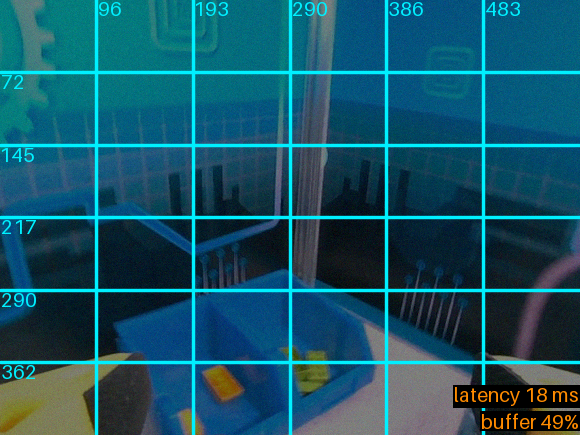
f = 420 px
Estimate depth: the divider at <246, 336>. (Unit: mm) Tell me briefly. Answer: The camera is 591 millimeters from the divider at <246, 336>.
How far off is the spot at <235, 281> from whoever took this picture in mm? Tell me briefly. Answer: I'd say 862 millimeters.
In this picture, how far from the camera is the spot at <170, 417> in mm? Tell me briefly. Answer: Somewhere near 459 millimeters.
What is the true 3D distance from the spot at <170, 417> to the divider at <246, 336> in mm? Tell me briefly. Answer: Best guess: 159 millimeters.
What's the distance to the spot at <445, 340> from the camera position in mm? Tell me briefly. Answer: 780 millimeters.
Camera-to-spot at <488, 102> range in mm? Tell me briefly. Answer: Depth: 624 millimeters.
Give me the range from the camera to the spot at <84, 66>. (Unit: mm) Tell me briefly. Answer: I'd say 545 millimeters.
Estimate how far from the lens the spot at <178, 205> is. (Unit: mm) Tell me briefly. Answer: It's roughly 710 millimeters from the lens.
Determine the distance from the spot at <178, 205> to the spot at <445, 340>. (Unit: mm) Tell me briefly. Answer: ~556 millimeters
